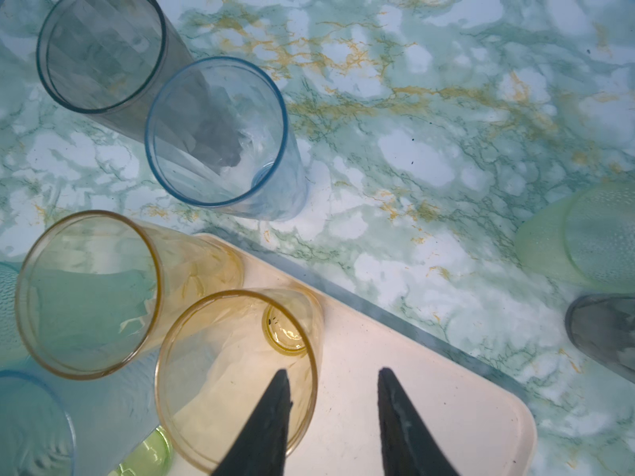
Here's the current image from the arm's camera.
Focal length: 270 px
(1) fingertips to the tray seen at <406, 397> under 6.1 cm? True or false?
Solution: true
